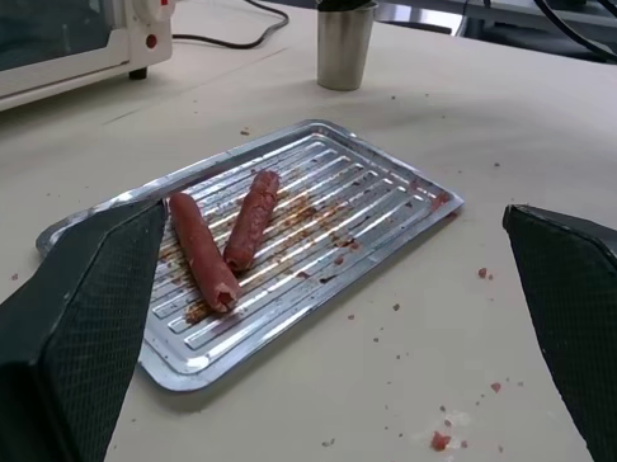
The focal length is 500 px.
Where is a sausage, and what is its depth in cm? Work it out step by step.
Location: (218, 287)
Edge pixels: (187, 259), (216, 245)
Size in pixels = sqrt((216 - 187)**2 + (259 - 245)**2) = 32 px
Real size ~ 1.6 cm
Distance from the camera = focal length * real size / size in pixels = 500 * 1.6 / 32 = 25.0 cm
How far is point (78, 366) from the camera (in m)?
0.064
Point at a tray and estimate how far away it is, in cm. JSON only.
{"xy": [351, 204], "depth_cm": 31.9}
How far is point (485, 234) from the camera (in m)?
0.303
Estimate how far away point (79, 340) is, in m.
0.064
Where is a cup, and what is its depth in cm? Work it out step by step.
Location: (345, 31)
Edge pixels: (344, 91), (347, 12)
Size in pixels = sqrt((347 - 344)**2 + (91 - 12)**2) = 79 px
Real size ~ 8.0 cm
Distance from the camera = focal length * real size / size in pixels = 500 * 8.0 / 79 = 50.6 cm
